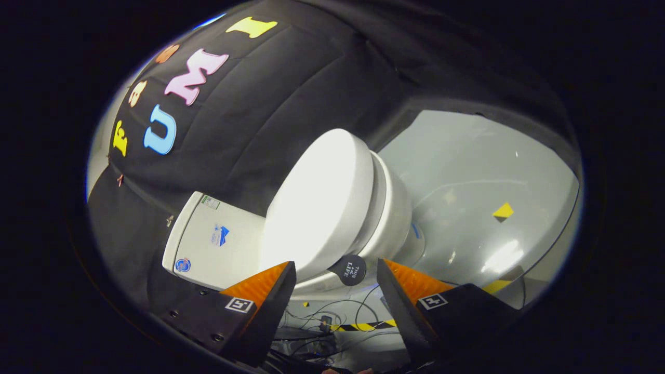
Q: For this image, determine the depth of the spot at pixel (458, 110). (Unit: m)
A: Its depth is about 0.582 metres.
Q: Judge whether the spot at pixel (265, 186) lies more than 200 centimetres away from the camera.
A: No.
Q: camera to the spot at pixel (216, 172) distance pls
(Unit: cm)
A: Looks like 79.9 centimetres.
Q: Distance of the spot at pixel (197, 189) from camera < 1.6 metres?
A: Yes.
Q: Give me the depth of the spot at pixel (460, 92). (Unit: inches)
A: It's 19.1 inches away.
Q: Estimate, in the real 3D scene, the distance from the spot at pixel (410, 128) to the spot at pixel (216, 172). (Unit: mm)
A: Approximately 1099 millimetres.
